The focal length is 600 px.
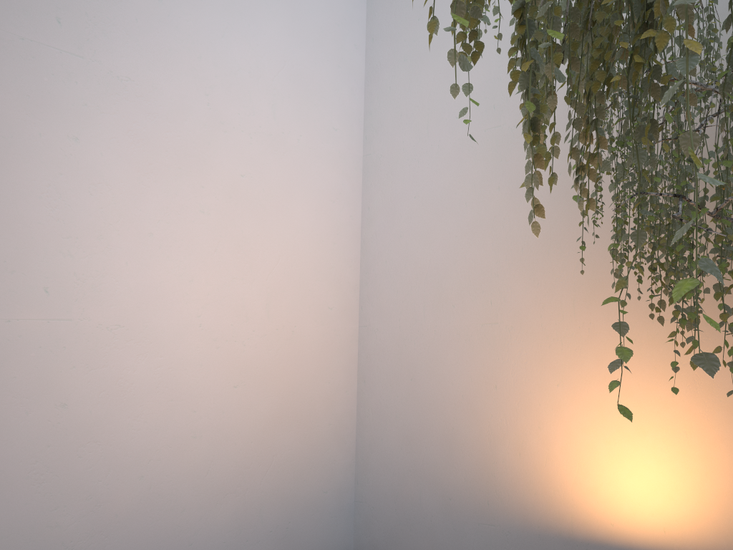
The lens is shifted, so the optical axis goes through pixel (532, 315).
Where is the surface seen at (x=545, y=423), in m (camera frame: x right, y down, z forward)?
(0.05, 0.45, 2.50)

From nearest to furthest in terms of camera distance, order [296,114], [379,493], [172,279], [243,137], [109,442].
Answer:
[109,442]
[172,279]
[243,137]
[296,114]
[379,493]

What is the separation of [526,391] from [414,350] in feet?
2.13

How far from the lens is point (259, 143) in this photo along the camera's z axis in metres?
2.58

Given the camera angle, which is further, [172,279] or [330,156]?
[330,156]

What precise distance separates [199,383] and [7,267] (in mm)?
725

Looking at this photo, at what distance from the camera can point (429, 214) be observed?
2.86m

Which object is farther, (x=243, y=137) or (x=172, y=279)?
(x=243, y=137)

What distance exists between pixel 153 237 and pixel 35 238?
36cm

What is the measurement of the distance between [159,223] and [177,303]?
30cm

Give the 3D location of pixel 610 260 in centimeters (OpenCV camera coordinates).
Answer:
(29, -22, 239)

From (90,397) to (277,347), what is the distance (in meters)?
0.73

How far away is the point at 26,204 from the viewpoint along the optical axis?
73.8 inches

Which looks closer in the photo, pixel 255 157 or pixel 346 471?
pixel 255 157

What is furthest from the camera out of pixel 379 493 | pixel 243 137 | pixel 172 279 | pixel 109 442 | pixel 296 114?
pixel 379 493

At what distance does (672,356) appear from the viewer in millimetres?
2248

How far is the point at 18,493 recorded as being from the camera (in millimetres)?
1853

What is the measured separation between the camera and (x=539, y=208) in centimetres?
93

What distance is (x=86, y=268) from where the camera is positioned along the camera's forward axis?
202 cm

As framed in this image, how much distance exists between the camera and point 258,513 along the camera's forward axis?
256 cm

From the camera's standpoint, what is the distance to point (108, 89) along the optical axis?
6.82 ft

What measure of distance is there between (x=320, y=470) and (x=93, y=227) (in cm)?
140

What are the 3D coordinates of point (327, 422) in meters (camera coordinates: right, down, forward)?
(-0.99, 0.51, 2.89)
